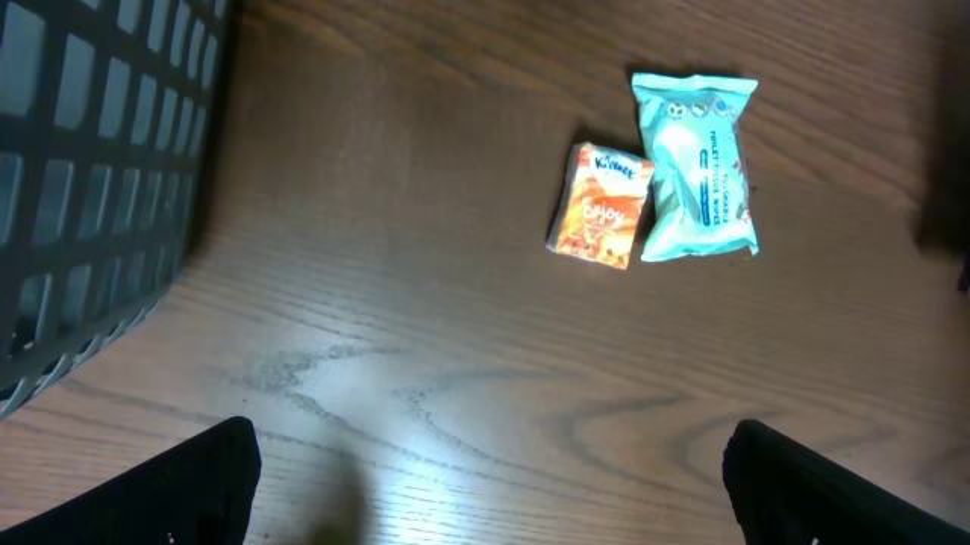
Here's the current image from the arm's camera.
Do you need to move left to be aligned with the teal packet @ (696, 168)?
No.
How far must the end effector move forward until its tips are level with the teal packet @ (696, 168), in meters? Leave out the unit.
0.24
